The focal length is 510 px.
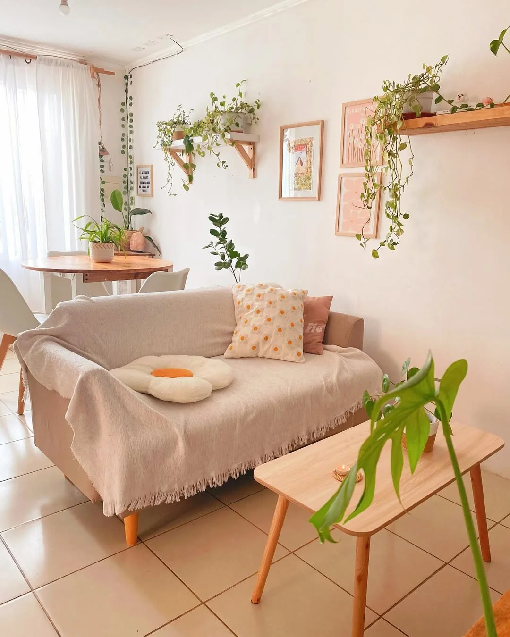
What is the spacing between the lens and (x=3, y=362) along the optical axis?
10.4 feet

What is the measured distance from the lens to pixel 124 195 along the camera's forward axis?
191 inches

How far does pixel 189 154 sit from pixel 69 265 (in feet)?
4.32

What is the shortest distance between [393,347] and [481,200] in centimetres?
89

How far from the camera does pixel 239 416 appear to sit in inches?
80.0

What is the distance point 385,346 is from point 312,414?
78cm

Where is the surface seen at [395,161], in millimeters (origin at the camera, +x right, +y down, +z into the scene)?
(728, -814, 2641)

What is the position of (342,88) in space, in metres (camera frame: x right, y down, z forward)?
(0.49, -1.30, 2.88)

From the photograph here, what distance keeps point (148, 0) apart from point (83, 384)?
2555 millimetres

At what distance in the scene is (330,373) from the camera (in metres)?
2.46

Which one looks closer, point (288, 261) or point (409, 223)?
point (409, 223)

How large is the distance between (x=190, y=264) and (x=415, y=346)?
7.00 ft

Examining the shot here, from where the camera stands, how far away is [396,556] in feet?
6.12

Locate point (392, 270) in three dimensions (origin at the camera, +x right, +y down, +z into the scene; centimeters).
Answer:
(74, -26, 275)

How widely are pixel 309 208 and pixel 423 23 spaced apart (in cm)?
112

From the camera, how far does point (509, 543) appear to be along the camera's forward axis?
196cm

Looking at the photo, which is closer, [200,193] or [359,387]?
[359,387]

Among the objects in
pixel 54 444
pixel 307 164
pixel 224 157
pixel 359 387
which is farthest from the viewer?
pixel 224 157

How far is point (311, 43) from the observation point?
9.87 feet

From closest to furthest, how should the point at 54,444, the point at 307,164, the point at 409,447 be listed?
1. the point at 409,447
2. the point at 54,444
3. the point at 307,164

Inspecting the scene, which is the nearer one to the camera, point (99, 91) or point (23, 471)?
point (23, 471)

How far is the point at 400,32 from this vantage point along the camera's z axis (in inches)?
101

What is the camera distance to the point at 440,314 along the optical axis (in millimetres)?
2576
